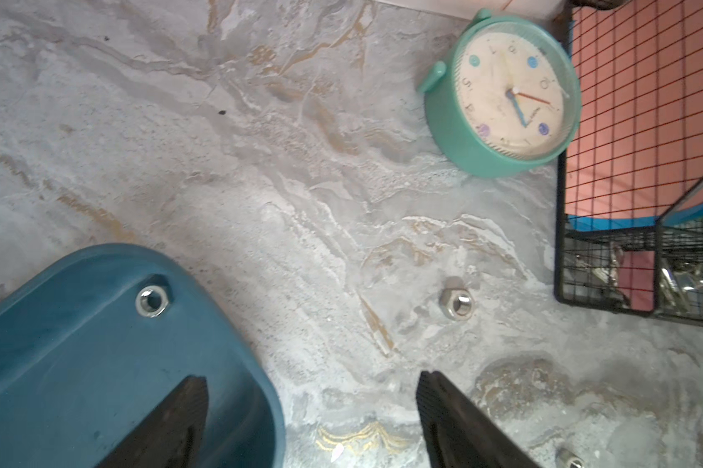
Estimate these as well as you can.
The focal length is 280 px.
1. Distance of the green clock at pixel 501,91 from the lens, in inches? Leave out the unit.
9.2
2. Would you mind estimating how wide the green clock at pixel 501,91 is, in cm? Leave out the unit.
12.1
